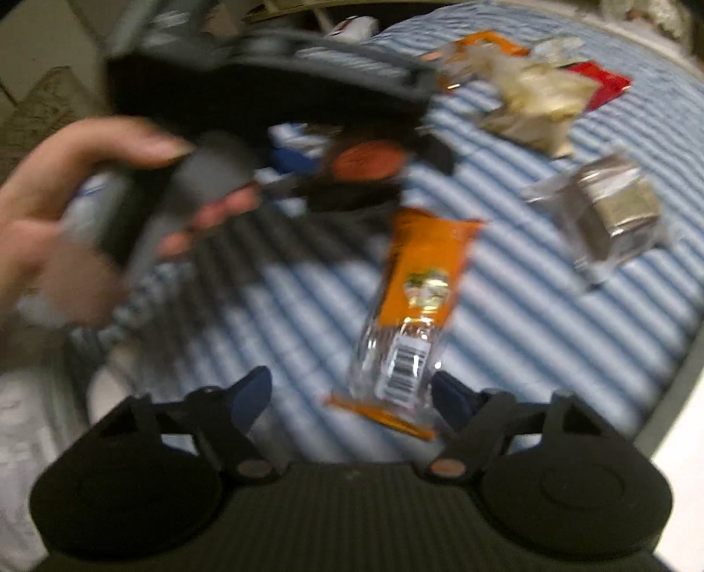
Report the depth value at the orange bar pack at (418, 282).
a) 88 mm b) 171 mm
b
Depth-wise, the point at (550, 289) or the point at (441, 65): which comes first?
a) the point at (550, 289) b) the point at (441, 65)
a
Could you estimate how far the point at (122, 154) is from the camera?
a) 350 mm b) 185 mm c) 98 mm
c
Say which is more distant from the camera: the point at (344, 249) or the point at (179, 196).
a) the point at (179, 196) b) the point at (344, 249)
b
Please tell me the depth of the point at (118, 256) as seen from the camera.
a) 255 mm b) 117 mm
b
